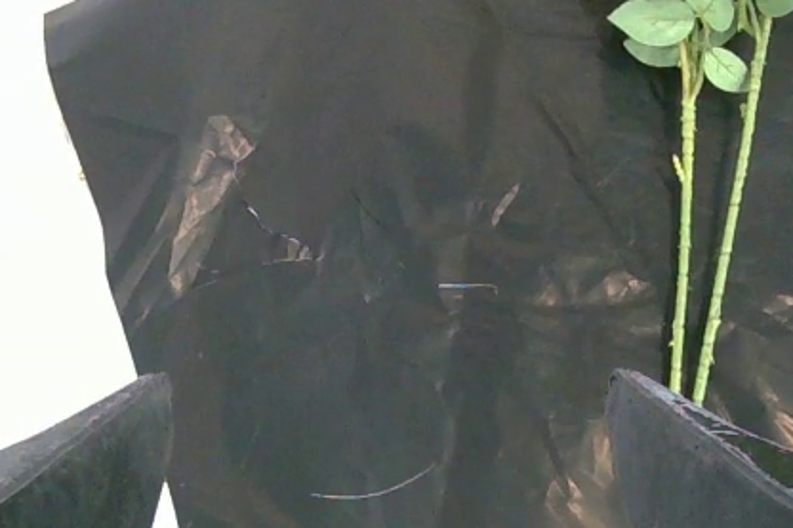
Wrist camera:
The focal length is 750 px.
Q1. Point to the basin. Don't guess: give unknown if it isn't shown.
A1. unknown

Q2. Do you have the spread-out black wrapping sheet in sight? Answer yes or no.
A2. yes

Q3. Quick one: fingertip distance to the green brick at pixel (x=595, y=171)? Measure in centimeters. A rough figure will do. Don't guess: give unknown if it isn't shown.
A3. unknown

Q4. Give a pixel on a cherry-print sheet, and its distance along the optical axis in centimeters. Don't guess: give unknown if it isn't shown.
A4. unknown

